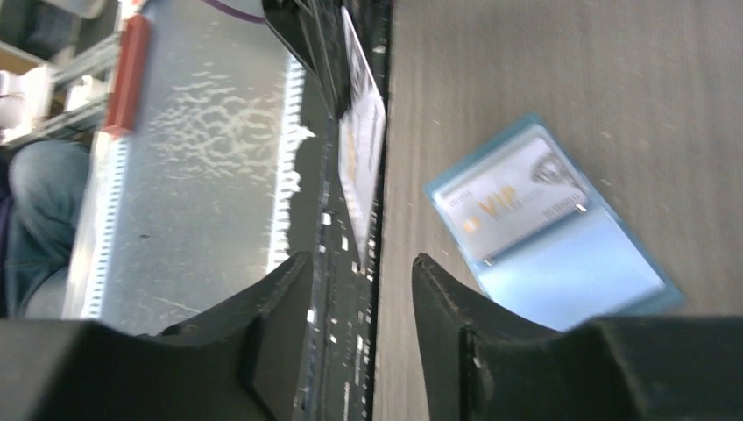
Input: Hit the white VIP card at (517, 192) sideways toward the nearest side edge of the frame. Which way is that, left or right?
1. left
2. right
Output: 2
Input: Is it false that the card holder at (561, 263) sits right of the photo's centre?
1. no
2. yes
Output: 1
